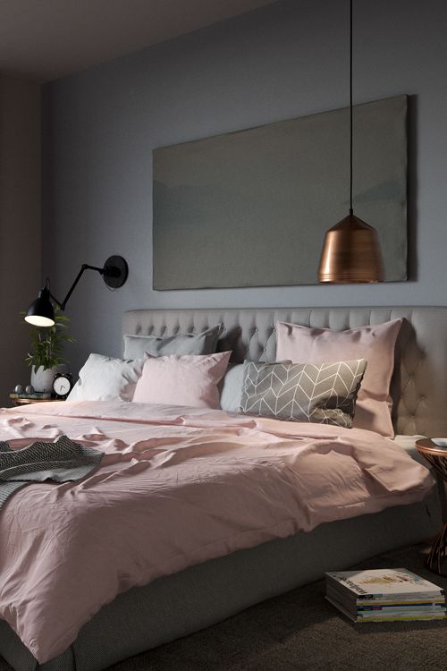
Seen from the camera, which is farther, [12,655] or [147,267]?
[147,267]

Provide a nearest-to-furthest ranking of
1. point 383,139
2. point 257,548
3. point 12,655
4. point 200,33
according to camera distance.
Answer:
point 12,655
point 257,548
point 383,139
point 200,33

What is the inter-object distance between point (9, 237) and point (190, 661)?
167 inches

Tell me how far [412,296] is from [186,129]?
1992mm

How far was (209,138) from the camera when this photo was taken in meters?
4.86

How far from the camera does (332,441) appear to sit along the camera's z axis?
3074 millimetres

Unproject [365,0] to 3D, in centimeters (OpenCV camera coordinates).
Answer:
(74, -176, 410)

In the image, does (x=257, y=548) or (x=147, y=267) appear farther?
(x=147, y=267)

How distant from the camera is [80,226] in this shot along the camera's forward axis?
577 cm

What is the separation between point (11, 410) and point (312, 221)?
76.3 inches

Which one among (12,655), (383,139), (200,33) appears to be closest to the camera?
(12,655)

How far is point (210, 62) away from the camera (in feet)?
16.1

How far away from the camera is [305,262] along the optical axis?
438 cm

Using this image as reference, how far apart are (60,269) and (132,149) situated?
1134 mm

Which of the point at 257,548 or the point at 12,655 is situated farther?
the point at 257,548

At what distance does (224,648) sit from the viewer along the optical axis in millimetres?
2387

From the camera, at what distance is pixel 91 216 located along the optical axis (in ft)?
18.7

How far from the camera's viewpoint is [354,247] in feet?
10.3

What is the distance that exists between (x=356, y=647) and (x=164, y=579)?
64 cm

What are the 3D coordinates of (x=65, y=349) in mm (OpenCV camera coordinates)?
(-1197, 105, 5918)

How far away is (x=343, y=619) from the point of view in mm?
2625

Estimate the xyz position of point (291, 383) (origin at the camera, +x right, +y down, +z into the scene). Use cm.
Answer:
(32, 22, 364)

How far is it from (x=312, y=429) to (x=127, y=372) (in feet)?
5.19
